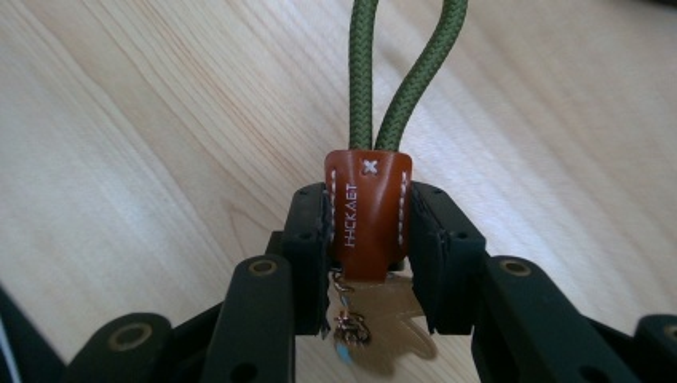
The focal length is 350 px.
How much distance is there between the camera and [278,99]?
0.492 ft

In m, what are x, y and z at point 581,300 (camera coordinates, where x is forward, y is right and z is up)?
(0.147, 0.104, -0.047)

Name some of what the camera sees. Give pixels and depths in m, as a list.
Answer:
- key [352,331]: 0.141 m

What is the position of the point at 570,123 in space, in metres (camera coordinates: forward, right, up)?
(0.147, 0.099, 0.029)

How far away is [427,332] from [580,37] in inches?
5.53

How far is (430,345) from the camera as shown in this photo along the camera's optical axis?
14.3 cm

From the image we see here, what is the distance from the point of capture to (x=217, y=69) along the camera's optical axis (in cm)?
15.1

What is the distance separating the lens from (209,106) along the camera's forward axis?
5.93 inches

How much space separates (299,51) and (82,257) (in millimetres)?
131

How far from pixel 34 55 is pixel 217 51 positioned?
0.08 metres

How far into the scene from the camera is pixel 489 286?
0.07m

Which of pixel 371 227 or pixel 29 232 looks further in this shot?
pixel 29 232

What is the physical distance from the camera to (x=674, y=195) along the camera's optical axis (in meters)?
0.15

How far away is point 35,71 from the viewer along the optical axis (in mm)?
152

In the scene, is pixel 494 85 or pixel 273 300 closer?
pixel 273 300

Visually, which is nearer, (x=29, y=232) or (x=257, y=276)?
(x=257, y=276)

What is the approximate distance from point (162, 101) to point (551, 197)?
0.568 ft

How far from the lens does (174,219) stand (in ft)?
0.49
